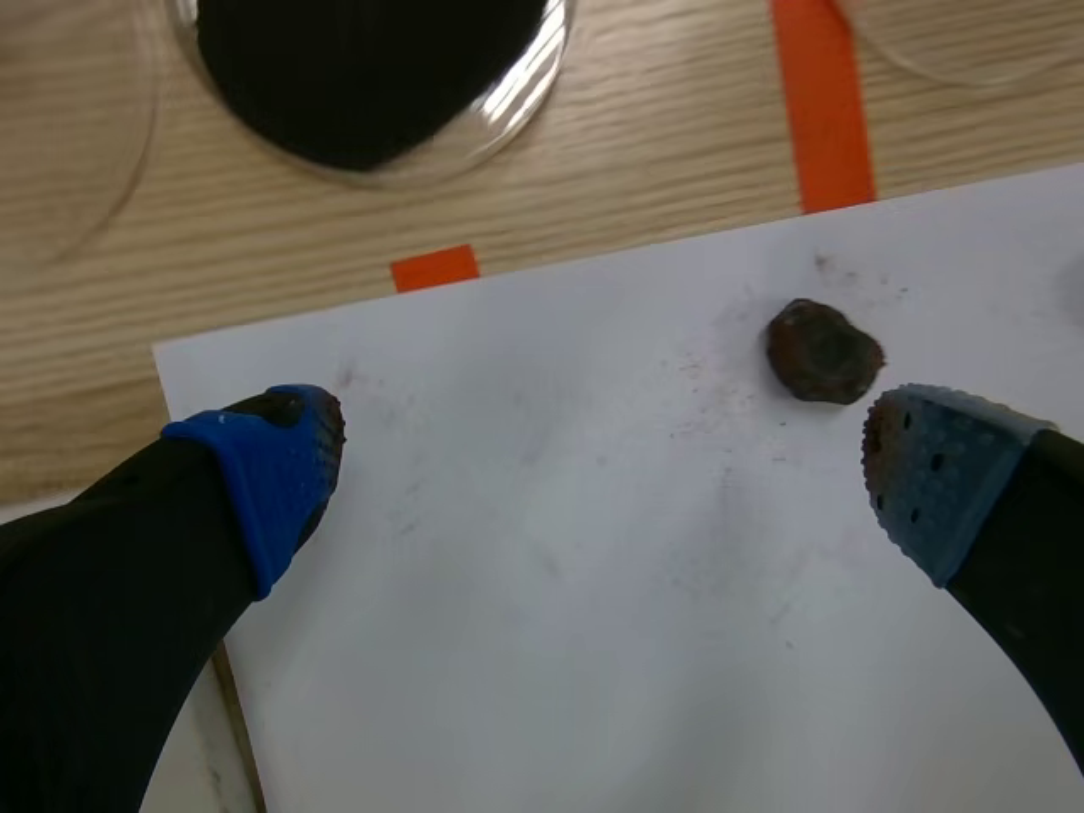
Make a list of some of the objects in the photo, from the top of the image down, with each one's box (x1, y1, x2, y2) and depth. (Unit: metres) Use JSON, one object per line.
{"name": "black powder", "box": [198, 0, 547, 171], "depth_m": 0.148}
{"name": "orange tape strip", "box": [771, 0, 876, 213], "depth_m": 0.160}
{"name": "clear petri dish", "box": [0, 0, 156, 273], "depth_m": 0.146}
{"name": "clear petri dish", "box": [166, 0, 574, 188], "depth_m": 0.154}
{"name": "white paper sheet", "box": [156, 166, 1084, 813], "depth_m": 0.166}
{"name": "orange tape strip", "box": [391, 246, 479, 293], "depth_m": 0.157}
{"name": "brown rock", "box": [767, 300, 886, 405], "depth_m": 0.151}

